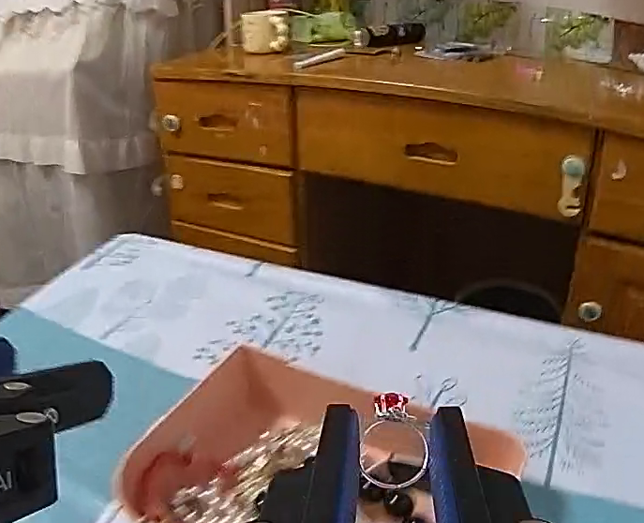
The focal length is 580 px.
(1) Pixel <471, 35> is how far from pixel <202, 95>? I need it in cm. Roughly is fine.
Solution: 65 cm.
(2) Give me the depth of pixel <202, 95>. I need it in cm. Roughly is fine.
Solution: 103 cm.
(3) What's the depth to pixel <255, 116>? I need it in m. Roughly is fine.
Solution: 1.00 m.
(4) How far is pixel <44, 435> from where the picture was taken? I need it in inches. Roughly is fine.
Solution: 4 in.
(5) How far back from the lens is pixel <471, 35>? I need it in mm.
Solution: 1251 mm.
